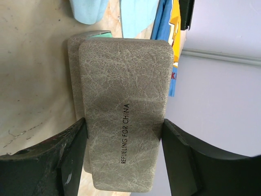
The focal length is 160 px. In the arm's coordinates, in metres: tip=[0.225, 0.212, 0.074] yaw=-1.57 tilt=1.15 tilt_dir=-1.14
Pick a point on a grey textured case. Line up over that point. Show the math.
Grey textured case: at (124, 94)
Where the gripper would land: (74, 105)
Offset right in the picture ≈ -0.016 m (as if seen from straight overhead; perspective puts the point's pixel right of the landing spot)
Offset up in the picture ≈ 0.036 m
Picture right, in the arm's axes = (cos(yaw), sin(yaw)) = (cos(-1.57), sin(-1.57)) = (0.001, -1.000)
Picture up, in the arm's axes = (-sin(yaw), cos(yaw)) = (1.000, 0.001)
Move = offset right · picture right + offset up · picture up = -0.016 · (0.001, -1.000) + 0.036 · (1.000, 0.001) = (0.036, 0.016) m
Goal = tip + move = (0.225, 0.212) + (0.036, 0.016) = (0.261, 0.228) m
Distance to move = √(0.036² + 0.016²) = 0.039 m
Lined up before the move (within 0.02 m)? 0.039 ≥ 0.02, so no
